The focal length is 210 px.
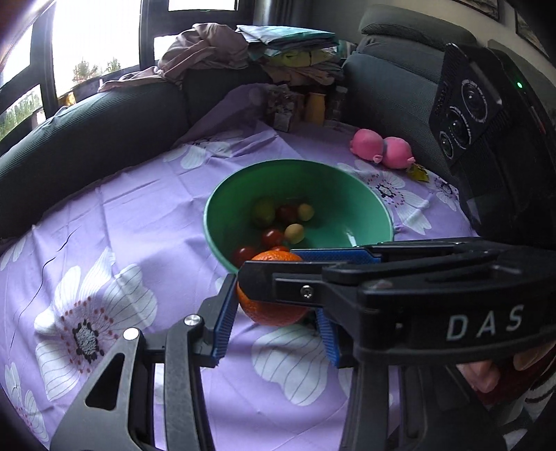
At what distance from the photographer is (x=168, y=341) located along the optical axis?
0.061 metres

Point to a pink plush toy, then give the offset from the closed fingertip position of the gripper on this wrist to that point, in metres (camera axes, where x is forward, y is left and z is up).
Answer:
(380, 147), offset (0.346, -0.261, 0.241)

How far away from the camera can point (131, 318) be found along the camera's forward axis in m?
0.173

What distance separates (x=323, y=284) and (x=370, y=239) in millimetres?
203

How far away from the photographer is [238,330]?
0.171 meters

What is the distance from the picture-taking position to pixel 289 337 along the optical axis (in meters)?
0.164

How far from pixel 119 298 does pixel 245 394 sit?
165mm

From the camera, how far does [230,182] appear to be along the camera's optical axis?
25.2 cm

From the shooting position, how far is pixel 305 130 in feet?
1.936

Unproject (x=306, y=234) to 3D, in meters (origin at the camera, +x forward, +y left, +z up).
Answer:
(0.293, -0.038, -0.010)

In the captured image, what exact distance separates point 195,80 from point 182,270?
533mm

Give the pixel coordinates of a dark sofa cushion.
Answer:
[87,121]

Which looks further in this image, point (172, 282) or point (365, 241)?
point (365, 241)

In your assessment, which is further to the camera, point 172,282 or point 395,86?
point 395,86

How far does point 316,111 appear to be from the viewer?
0.632 metres

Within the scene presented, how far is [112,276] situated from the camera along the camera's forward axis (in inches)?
7.54

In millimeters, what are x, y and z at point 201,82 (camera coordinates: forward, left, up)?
(463, 216, 402)

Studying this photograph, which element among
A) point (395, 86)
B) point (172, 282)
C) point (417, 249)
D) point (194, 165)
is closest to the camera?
point (417, 249)

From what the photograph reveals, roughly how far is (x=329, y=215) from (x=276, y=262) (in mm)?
235
